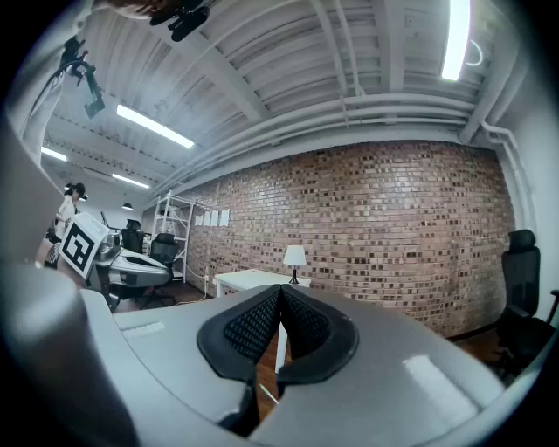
the spot at x=320, y=182 distance from lens: 1.5 m
the spot at x=362, y=216/the spot at x=293, y=108 farther from lens: the spot at x=293, y=108
depth margin the spot at x=314, y=270 over the spot at x=290, y=264: 0.2 m
distance from camera to the spot at x=244, y=213: 2.0 m
